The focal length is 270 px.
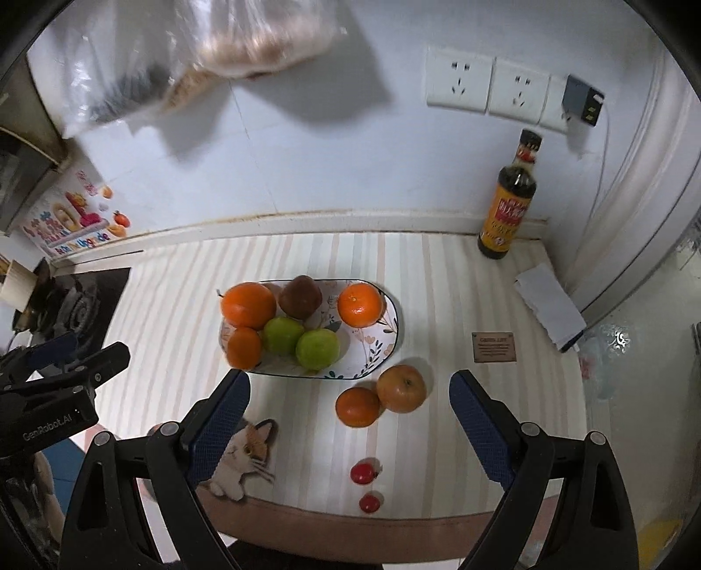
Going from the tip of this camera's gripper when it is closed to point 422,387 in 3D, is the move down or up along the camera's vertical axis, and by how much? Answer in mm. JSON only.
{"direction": "down", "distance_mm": 71}

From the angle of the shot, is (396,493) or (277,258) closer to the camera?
(396,493)

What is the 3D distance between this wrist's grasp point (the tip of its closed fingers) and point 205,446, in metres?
0.08

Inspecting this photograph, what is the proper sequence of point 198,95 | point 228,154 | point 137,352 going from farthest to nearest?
point 137,352 → point 228,154 → point 198,95

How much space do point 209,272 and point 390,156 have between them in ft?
1.33

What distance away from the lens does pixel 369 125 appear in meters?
0.33

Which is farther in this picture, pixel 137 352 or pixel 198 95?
pixel 137 352

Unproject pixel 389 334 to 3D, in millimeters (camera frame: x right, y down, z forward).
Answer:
(57, 51, 377)

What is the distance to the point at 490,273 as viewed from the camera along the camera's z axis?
43.2 cm

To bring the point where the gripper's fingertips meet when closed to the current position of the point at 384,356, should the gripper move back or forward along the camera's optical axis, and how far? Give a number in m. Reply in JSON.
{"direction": "forward", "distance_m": 0.227}

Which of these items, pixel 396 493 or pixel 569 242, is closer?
pixel 396 493

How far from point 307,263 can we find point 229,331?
7.16 inches

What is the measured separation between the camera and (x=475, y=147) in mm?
331

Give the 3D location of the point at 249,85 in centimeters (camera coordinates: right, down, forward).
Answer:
(-13.4, -28.8, 26.5)

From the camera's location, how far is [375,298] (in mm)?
370

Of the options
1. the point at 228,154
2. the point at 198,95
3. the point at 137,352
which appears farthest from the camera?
the point at 137,352

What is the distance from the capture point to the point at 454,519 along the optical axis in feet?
0.82

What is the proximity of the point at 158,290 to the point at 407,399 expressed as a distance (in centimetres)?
54.4

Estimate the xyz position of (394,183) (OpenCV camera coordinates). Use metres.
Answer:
(0.075, -0.188, 0.417)

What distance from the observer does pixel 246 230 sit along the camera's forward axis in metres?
0.52

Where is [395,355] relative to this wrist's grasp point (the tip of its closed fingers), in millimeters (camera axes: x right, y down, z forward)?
(67, 46, 251)

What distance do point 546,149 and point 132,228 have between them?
0.91m

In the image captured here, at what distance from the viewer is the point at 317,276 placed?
46.5cm

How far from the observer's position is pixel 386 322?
0.39 m

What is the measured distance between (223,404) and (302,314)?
294 millimetres

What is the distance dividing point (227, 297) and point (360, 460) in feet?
0.96

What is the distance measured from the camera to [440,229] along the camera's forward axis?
482 mm
